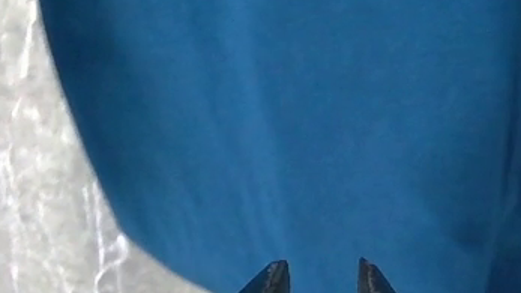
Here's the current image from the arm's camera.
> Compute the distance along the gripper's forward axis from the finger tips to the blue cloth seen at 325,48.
about 0.061 meters
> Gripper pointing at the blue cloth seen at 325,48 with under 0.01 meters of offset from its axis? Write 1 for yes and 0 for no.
0
